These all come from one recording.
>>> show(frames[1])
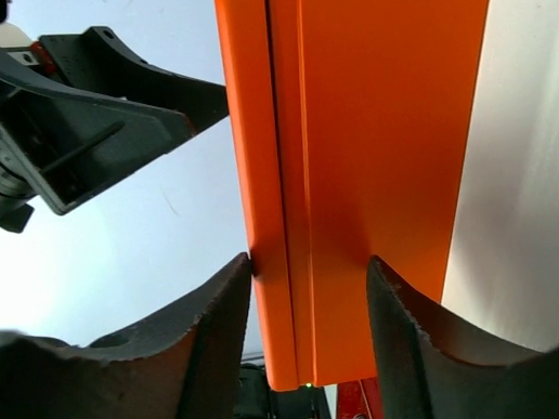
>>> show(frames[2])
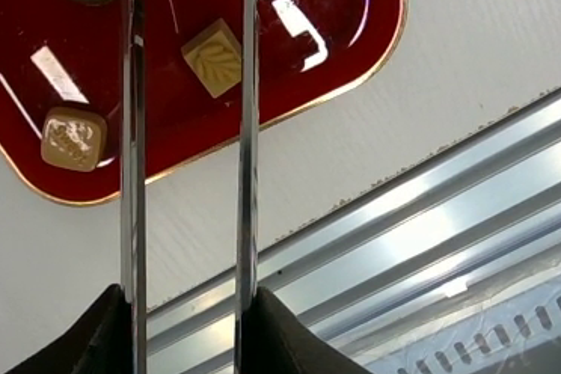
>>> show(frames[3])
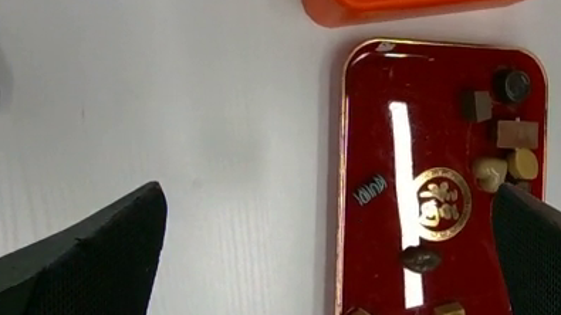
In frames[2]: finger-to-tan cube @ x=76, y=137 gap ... 0.123 m
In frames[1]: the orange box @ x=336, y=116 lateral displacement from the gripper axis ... Right: 0.009 m
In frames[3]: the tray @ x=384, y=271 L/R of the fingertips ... Right
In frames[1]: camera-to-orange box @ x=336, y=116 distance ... 0.122 m
